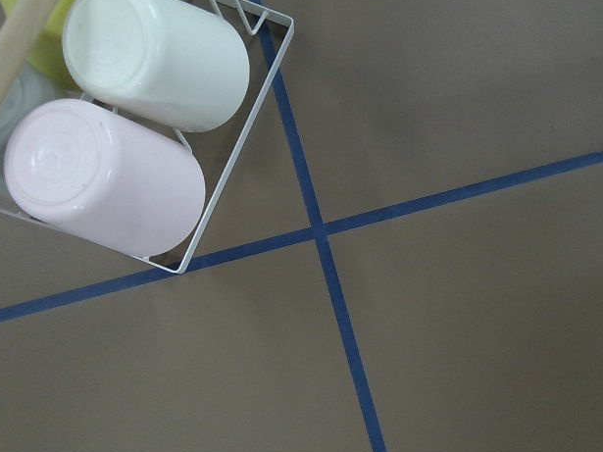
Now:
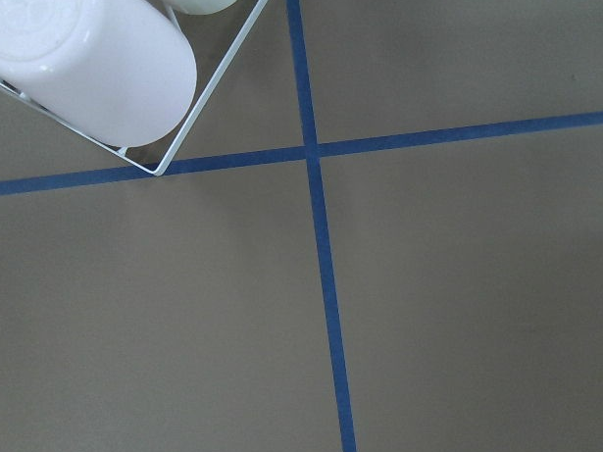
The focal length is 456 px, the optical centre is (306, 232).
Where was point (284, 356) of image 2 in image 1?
[320, 434]
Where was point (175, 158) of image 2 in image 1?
[195, 255]
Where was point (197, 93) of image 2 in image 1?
[208, 196]
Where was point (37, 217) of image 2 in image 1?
[75, 327]
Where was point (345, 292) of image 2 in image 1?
[370, 362]
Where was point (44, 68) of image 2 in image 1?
[75, 207]
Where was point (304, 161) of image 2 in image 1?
[313, 241]
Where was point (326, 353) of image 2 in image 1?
[360, 426]
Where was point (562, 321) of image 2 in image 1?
[592, 362]
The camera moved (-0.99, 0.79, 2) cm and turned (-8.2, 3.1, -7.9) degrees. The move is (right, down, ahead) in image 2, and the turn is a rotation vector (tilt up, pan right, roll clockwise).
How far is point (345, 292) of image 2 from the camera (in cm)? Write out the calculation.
Match in image 1: (370, 362)
Lens distortion: small
Corrected for the turn = (370, 362) rotated by (8.2, -3.1, 7.9) degrees = (330, 299)
Disparity in x = 330 - 345 = -15 px
Pixels from centre = 330 - 306 = 24 px
Depth = (focal length * move right - pixels from centre * move ahead) / disparity = (456 * (-0.99) - 24 * 2) / (-15) = (-451.44 - 48) / (-15) = -499.44 / (-15) = 33.3 cm
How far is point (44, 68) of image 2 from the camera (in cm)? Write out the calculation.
Match in image 1: (75, 207)
Lens distortion: small
Corrected for the turn = (75, 207) rotated by (8.2, -3.1, 7.9) degrees = (48, 104)
Disparity in y = 104 - 68 = 36 px
Pixels from centre = 104 - 232 = -128 px
Depth = (focal length * move down - pixels from centre * move ahead) / disparity = (456 * 0.79 - (-128) * 2) / 36 = (360.24 - (-256)) / 36 = 616.24 / 36 = 17.1 cm
